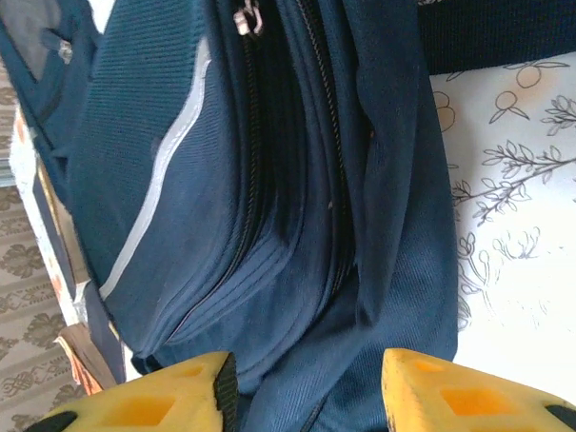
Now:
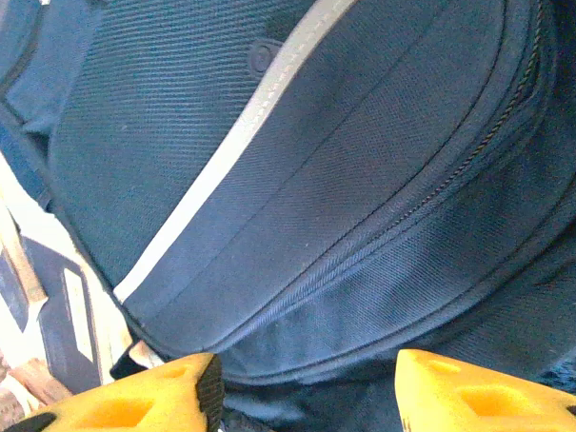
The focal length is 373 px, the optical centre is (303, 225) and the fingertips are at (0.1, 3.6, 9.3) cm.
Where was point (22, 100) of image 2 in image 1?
[52, 132]
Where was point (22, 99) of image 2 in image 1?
[52, 132]
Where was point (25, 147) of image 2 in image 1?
[54, 166]
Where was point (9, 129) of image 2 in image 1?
[45, 151]
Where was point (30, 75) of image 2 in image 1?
[57, 116]
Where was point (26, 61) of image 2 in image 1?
[55, 104]
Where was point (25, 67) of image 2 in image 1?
[54, 108]
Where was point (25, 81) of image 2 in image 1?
[53, 119]
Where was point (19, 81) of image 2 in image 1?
[50, 118]
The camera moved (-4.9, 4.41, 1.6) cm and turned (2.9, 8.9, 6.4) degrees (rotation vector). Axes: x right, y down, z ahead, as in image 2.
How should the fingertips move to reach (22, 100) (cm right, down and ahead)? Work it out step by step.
Match in image 1: (52, 132)
Lens distortion: small
With the camera's turn undone = (52, 132) rotated by (-2.9, -8.9, -6.4) degrees = (-49, 176)
Shift in y = 176 - 100 = 76 px
Pixels from centre = 176 - 225 = -49 px
Depth = (focal length * move down - pixels from centre * move ahead) / shift = (373 * 4.41 - (-49) * 1.6) / 76 = (1644.93 - (-78.4)) / 76 = 1723.33 / 76 = 22.7 cm
Right of the camera ~ -17.4 cm
Down from the camera ~ -7.7 cm
Offset = (right, down, depth) - fingertips = (-17.4, -7.7, 22.7) - (0.1, 3.6, 9.3) = (-17.5, -11.3, 13.4) cm
Between the fingers? no
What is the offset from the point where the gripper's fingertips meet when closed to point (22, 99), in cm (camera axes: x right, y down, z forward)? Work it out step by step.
Match in image 1: (52, 132)
Lens distortion: small
With the camera's turn undone = (52, 132) rotated by (-2.9, -8.9, -6.4) degrees = (-49, 176)
Shift in y = 176 - 99 = 77 px
Pixels from centre = 176 - 225 = -49 px
Depth = (focal length * move down - pixels from centre * move ahead) / shift = (373 * 4.41 - (-49) * 1.6) / 77 = (1644.93 - (-78.4)) / 77 = 1723.33 / 77 = 22.4 cm
Right of the camera ~ -17.2 cm
Down from the camera ~ -7.6 cm
Offset = (right, down, depth) - fingertips = (-17.2, -7.6, 22.4) - (0.1, 3.6, 9.3) = (-17.3, -11.2, 13.1) cm
Between the fingers? no
